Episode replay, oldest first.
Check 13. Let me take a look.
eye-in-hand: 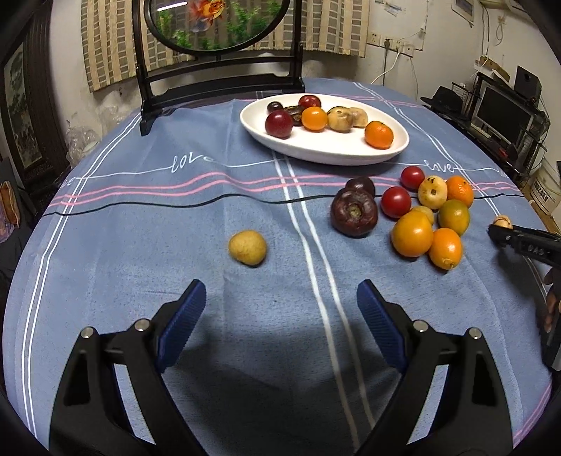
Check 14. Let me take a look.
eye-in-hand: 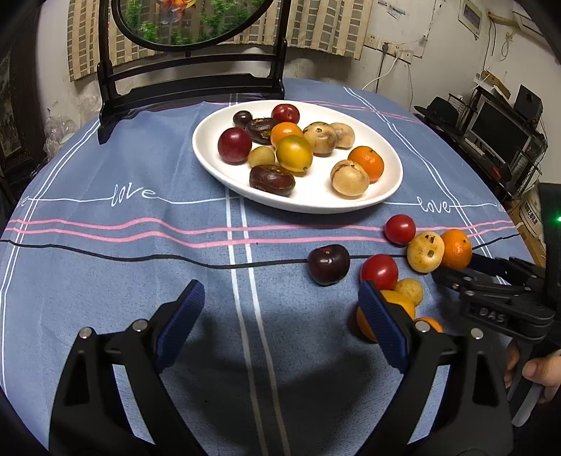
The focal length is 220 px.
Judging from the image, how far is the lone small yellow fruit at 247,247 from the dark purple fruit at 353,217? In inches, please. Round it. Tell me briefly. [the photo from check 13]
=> Around 4 inches.
